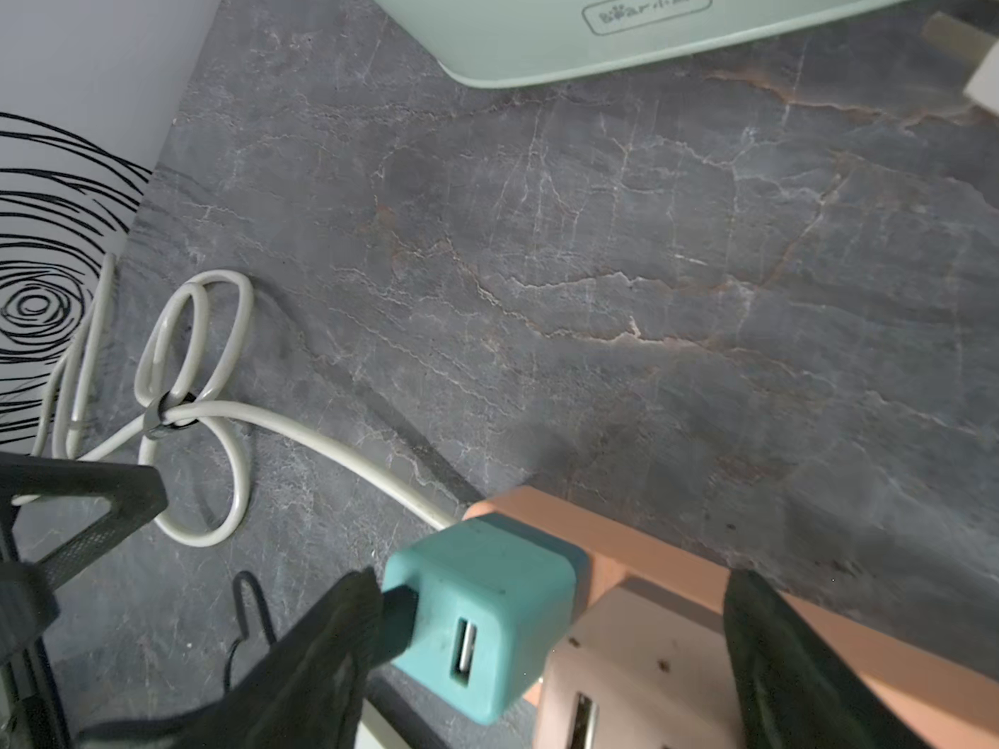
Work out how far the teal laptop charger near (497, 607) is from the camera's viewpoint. 9.9 centimetres.
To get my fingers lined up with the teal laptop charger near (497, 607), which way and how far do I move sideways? Left: 1.3 centimetres.
